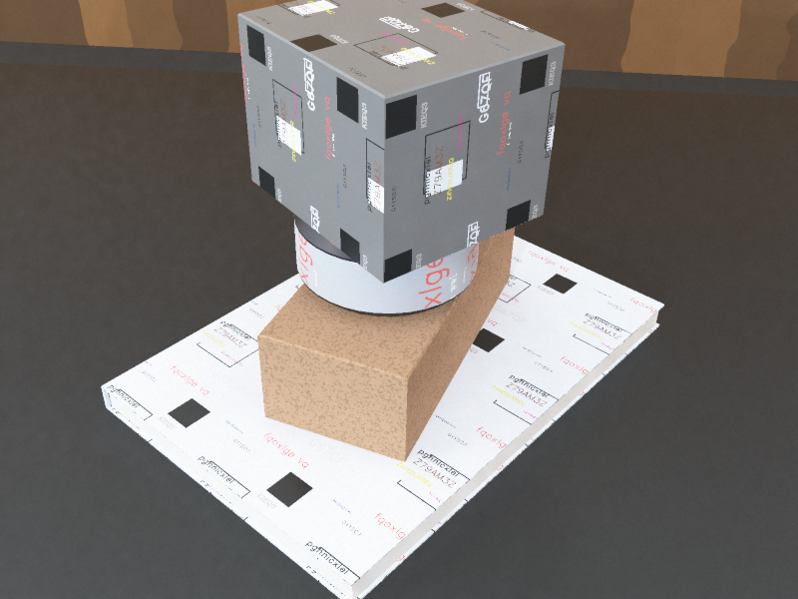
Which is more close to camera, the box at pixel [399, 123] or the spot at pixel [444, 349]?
the box at pixel [399, 123]

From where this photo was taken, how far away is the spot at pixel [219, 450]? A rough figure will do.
approximately 41 centimetres

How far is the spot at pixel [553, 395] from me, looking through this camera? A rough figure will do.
approximately 44 centimetres

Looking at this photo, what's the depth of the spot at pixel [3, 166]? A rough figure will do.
approximately 64 centimetres

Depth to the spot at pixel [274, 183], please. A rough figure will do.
approximately 41 centimetres

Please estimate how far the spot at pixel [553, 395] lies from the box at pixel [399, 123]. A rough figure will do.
approximately 17 centimetres

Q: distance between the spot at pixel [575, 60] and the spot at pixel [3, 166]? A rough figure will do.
approximately 213 centimetres

